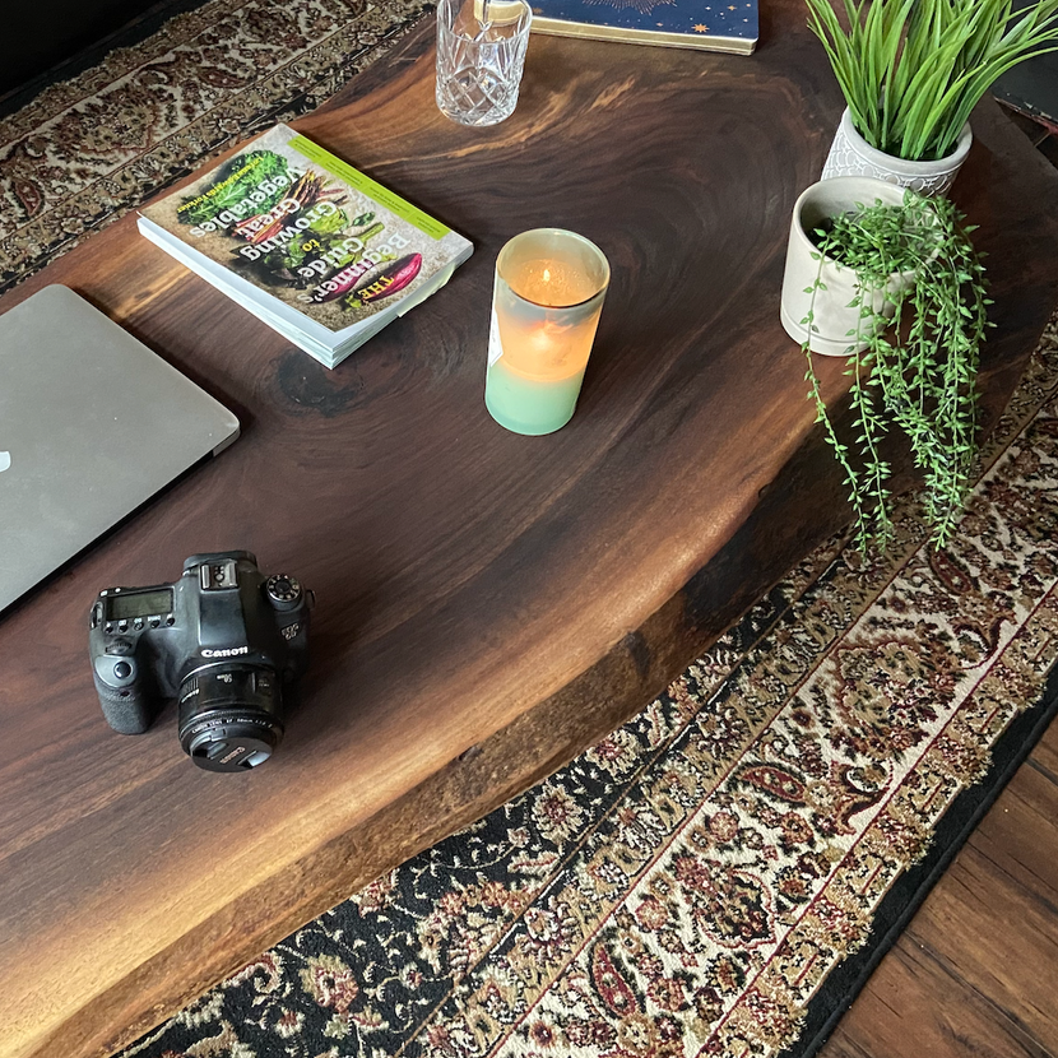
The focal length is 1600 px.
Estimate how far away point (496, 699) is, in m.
1.081
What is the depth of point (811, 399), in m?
1.217
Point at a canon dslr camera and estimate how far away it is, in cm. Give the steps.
Position in the image: (203, 657)
Edges: (91, 664), (306, 652)
Span in pixels = sqrt((306 - 91)**2 + (664 - 652)**2) = 215 px
Physical span ~ 13.7 cm
Depth = focal length * physical span / span in pixels = 1600 * 13.7 / 215 = 102.0 cm
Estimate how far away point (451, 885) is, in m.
1.443
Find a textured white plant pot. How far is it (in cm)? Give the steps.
Position in the image: (835, 277)
Edges: (831, 355), (843, 177)
Span in pixels = sqrt((843 - 831)**2 + (355 - 177)**2) = 178 px
Physical span ~ 13.0 cm
Depth = focal length * physical span / span in pixels = 1600 * 13.0 / 178 = 116.9 cm
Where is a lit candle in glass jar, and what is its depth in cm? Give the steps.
Position in the image: (542, 326)
Edges: (524, 432), (561, 231)
Span in pixels = sqrt((561 - 524)**2 + (432 - 231)**2) = 204 px
Physical span ~ 14.5 cm
Depth = focal length * physical span / span in pixels = 1600 * 14.5 / 204 = 113.7 cm
